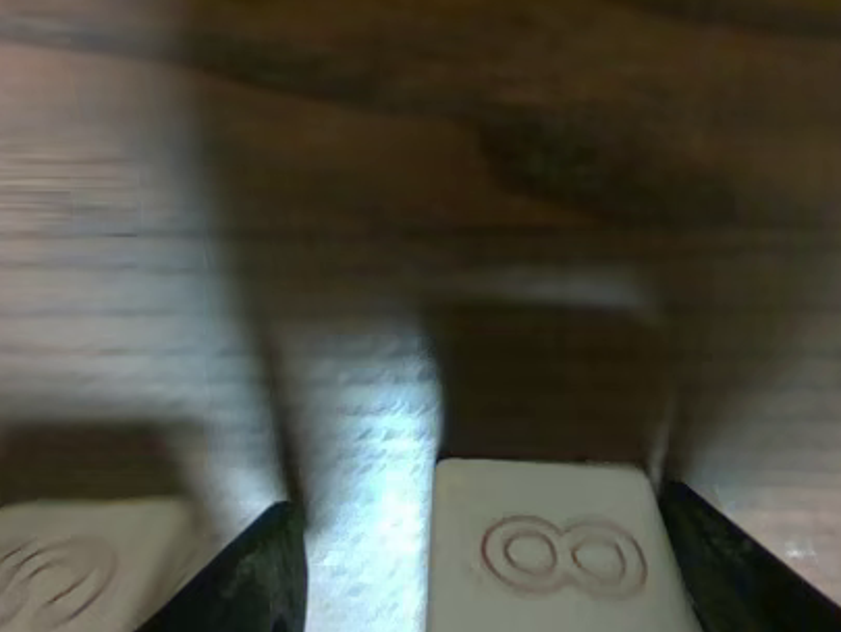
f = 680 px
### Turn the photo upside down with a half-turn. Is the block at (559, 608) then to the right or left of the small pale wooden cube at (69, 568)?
left

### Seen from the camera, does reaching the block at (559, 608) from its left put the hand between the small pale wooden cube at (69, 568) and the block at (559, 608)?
yes

